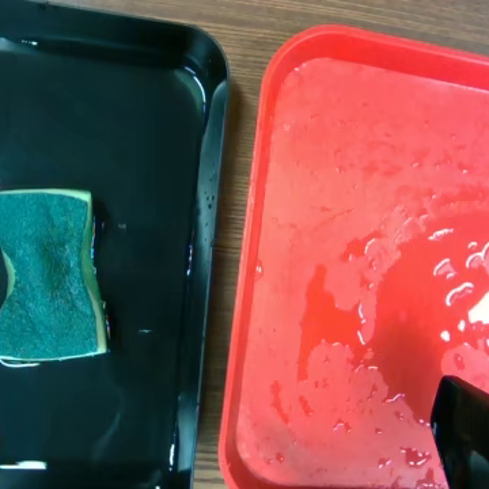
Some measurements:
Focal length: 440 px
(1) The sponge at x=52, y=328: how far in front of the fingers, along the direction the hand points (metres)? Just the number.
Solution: 0.113
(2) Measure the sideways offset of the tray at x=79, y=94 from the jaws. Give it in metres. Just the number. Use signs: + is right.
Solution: -0.078
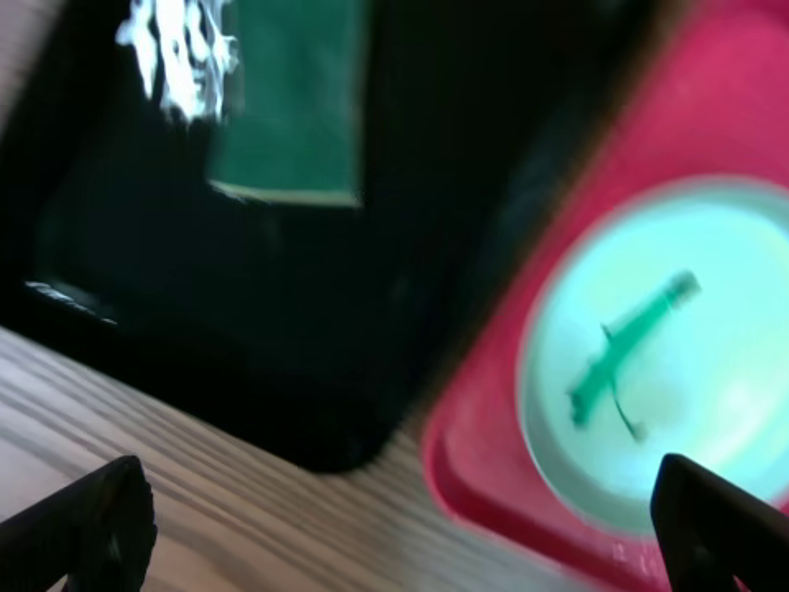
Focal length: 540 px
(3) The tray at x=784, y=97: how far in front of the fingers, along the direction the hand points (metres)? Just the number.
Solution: 0.201
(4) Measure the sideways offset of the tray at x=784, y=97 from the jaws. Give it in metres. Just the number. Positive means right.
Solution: 0.184
